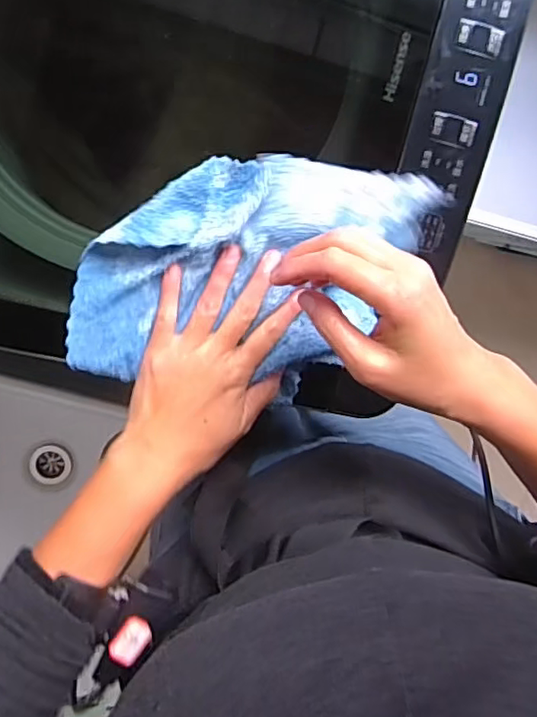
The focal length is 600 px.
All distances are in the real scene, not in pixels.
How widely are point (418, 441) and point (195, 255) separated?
0.950 feet

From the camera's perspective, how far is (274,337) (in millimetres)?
449

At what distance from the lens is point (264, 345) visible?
1.470ft

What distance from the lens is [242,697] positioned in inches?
9.89

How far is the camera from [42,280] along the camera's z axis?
0.50 metres

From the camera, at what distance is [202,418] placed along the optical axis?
438 mm

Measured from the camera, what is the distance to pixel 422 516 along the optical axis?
407 mm

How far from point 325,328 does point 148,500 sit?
17.9cm

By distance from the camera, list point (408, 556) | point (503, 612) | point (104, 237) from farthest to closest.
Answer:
point (104, 237) > point (408, 556) > point (503, 612)

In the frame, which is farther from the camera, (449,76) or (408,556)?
(449,76)

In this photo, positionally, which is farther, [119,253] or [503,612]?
[119,253]

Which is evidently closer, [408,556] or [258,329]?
[408,556]

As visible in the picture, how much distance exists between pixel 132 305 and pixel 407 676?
296mm

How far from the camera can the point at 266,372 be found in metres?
0.45

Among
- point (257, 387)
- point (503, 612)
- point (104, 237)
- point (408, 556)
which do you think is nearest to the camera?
point (503, 612)

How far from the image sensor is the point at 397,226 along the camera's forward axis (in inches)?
17.03

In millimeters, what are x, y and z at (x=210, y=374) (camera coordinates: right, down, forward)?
(-43, 9, 439)

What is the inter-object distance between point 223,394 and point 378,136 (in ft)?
0.73

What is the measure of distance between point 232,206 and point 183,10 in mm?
1485

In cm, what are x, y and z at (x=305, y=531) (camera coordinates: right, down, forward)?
(2.3, 10.6, 39.2)

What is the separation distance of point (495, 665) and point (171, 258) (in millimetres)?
305

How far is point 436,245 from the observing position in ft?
1.52

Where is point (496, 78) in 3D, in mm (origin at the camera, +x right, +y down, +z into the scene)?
(170, -211, 433)
